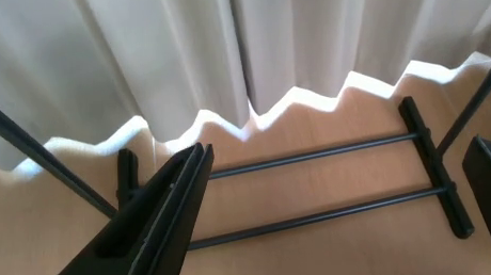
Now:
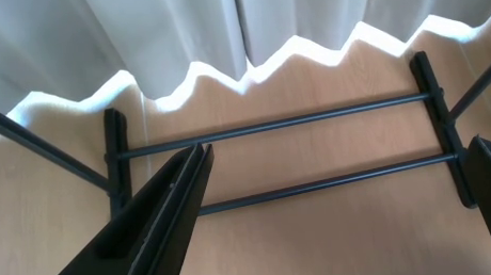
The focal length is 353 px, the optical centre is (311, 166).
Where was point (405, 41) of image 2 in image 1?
[392, 84]
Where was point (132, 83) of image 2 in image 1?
[145, 127]
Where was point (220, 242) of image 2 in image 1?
[223, 274]
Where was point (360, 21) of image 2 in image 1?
[351, 71]
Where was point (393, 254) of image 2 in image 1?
out of view
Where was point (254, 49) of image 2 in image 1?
[258, 99]
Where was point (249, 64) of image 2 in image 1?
[252, 112]
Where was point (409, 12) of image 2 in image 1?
[394, 58]
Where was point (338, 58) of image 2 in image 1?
[334, 104]
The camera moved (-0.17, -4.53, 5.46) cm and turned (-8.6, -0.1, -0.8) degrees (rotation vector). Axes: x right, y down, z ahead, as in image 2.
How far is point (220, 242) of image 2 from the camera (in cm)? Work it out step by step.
In image 1: (223, 274)
Lens distortion: small
Corrected for the turn = (223, 274) rotated by (8.6, 0.1, 0.8) degrees = (225, 217)
Shift in y = 217 − 242 = -25 px
Pixels from centre = 217 − 166 = 51 px
Depth = (focal length × move down − pixels from centre × move ahead) ÷ shift = (353 × (-4.53) − 51 × 5.46) ÷ (-25) = (-1599.09 − 278.46) ÷ (-25) = -1877.55 ÷ (-25) = 75.1 cm
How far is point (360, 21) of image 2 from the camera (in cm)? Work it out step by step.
In image 1: (351, 71)
Lens distortion: small
Corrected for the turn = (351, 71) rotated by (8.6, 0.1, 0.8) degrees = (356, 12)
Shift in y = 12 − 21 = -9 px, too small to triangulate
Estimated depth ≈ 90.6 cm
